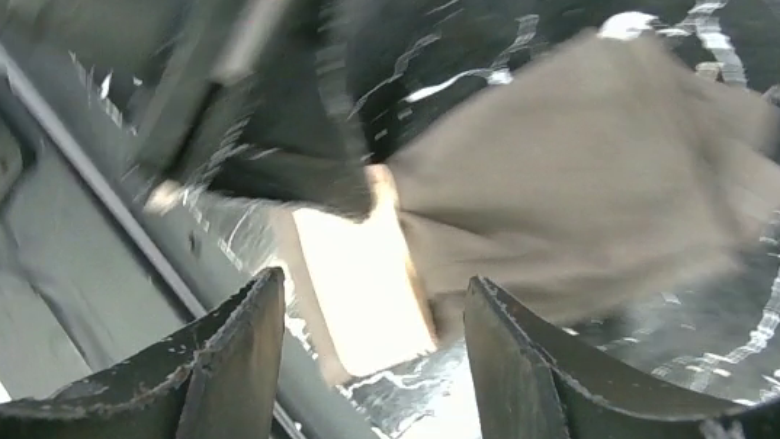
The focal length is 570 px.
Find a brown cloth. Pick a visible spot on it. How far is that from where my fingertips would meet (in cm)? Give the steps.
Where the fingertips would meet: at (369, 287), depth ≈ 14.9 cm
Brown cloth: at (604, 180), depth ≈ 22.1 cm
Ahead = object depth - fingertip depth = 22.1 - 14.9 = 7.2 cm
Right of the fingertips ≈ 9.1 cm
Down from the fingertips ≈ -3.2 cm
Straight-line distance = √(ahead² + right² + down²) = √(7.2² + 9.1² + (-3.2)²) = 12.0 cm
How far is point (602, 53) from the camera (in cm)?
22.4
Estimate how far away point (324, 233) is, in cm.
24.6
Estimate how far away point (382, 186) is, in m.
0.24
